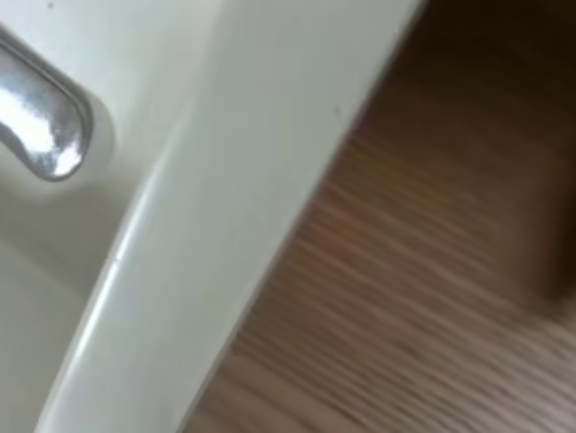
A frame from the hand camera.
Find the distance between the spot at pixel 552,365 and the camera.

It's 11.4 cm away.

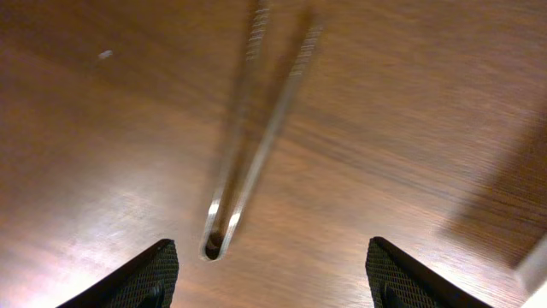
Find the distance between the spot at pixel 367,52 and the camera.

It's 21.6 cm away.

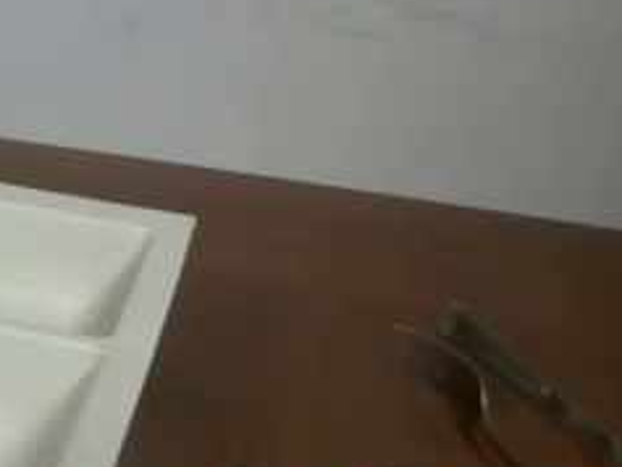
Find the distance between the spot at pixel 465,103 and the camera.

It's 60.6 cm away.

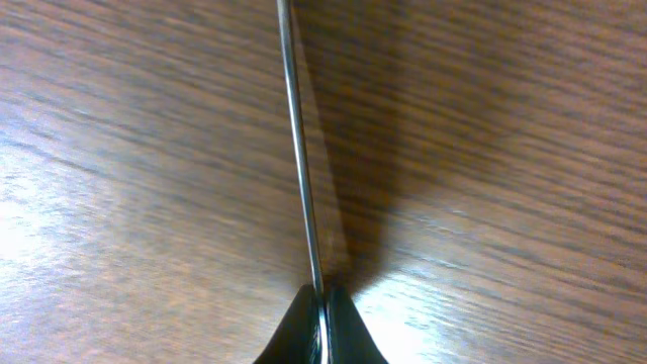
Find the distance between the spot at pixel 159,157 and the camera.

It's 9.0 cm away.

